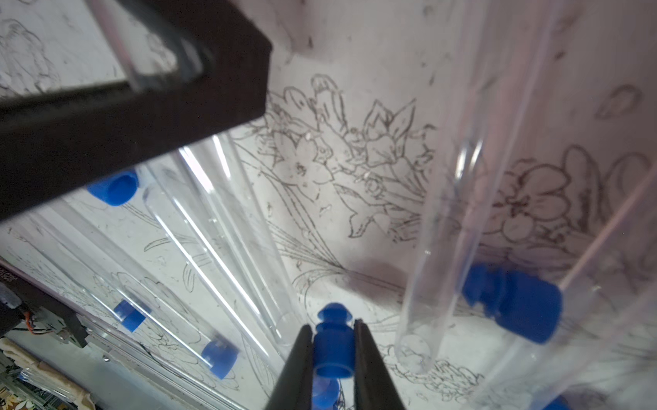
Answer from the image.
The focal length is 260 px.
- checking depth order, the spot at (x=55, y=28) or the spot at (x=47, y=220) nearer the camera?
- the spot at (x=55, y=28)
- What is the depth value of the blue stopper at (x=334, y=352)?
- 8.4 cm
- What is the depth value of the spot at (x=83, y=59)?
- 9.5 cm
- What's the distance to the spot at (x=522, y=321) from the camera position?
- 6.8 cm
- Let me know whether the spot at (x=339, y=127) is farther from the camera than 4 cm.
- yep
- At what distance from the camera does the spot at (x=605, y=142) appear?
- 5.3 cm
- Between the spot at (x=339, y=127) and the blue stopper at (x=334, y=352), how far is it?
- 6.5 cm
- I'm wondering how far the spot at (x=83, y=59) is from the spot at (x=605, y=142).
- 15.9 cm
